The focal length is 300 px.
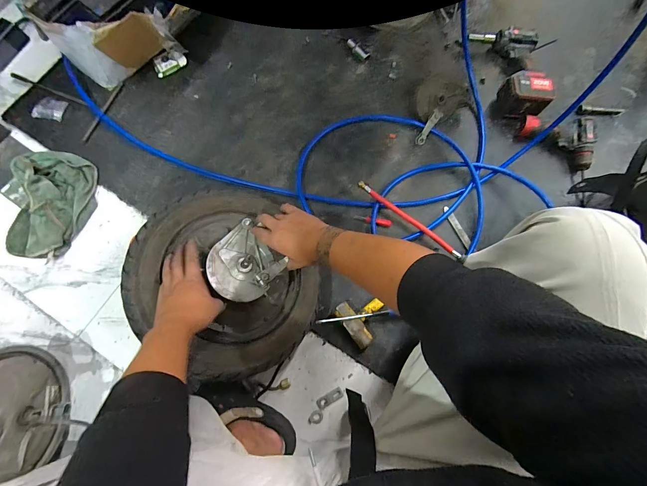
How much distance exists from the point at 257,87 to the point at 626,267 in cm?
87.3

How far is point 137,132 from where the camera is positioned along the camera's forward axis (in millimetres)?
821

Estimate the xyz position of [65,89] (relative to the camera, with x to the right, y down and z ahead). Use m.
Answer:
(-0.717, -0.425, 0.833)

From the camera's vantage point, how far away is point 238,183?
0.785m

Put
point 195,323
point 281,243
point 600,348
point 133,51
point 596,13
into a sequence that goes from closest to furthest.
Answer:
1. point 600,348
2. point 195,323
3. point 281,243
4. point 133,51
5. point 596,13

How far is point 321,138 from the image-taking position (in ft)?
2.704

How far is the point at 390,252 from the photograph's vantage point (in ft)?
1.195

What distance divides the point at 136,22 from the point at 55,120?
0.349 m

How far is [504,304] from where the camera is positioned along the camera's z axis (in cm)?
23.9

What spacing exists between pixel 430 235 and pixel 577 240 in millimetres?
466

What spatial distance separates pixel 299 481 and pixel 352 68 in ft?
3.122

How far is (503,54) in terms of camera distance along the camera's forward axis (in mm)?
865

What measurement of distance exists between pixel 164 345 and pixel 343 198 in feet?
1.810

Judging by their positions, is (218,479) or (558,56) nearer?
(218,479)

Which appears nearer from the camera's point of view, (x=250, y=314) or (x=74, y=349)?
(x=250, y=314)

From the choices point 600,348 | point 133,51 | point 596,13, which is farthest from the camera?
point 596,13

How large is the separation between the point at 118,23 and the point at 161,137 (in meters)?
0.266

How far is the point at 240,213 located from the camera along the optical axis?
2.167ft

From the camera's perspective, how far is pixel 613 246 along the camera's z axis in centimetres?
27.5

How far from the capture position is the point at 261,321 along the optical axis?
1.998 feet

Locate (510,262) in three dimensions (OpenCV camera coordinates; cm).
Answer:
(20.6, 2.1, 33.1)

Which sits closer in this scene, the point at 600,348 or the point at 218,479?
the point at 600,348

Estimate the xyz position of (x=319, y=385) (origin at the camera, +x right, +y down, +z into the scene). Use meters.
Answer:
(-0.010, 0.338, 0.714)
